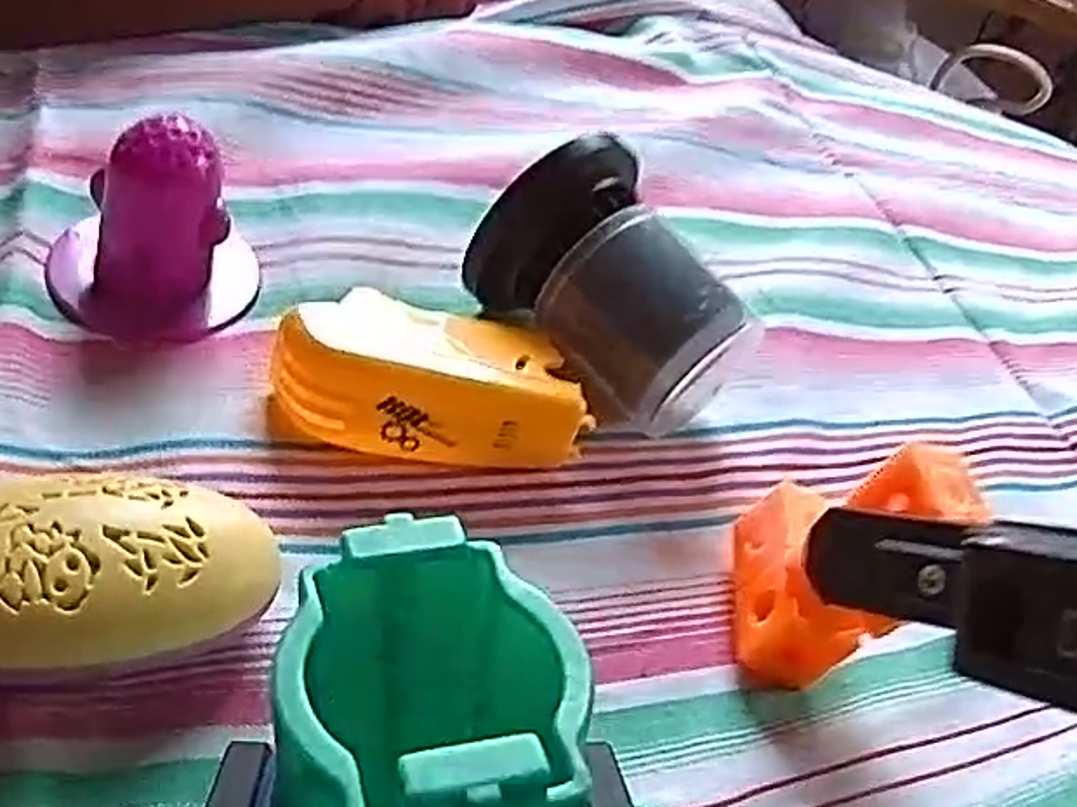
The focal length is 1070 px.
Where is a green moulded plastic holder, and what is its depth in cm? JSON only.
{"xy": [435, 688], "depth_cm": 11.5}
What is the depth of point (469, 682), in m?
0.114
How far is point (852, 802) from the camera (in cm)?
19.7
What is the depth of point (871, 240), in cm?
37.8
